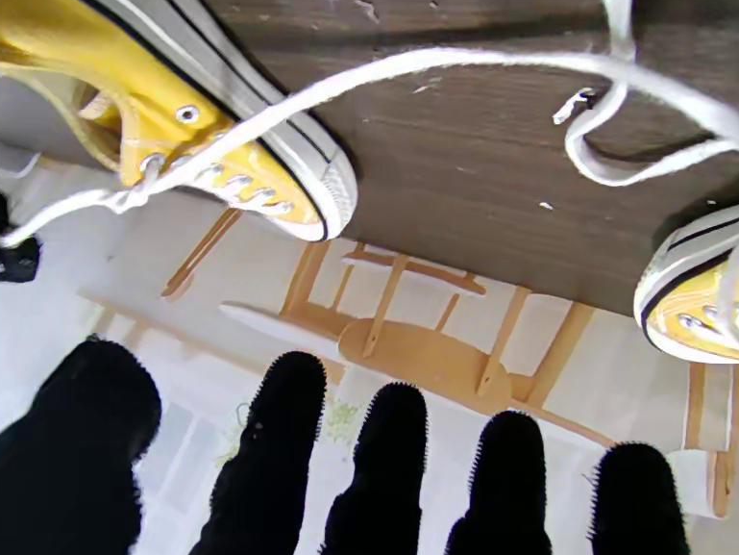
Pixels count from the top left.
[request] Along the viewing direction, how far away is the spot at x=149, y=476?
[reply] About 52.1 centimetres.
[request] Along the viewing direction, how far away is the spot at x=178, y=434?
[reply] About 52.2 centimetres.
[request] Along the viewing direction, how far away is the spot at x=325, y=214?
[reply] About 31.1 centimetres.
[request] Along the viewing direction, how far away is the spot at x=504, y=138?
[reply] About 23.1 centimetres.
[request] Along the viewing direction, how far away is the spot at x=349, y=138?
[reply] About 29.2 centimetres.
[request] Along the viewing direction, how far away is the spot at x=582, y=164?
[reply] About 20.8 centimetres.
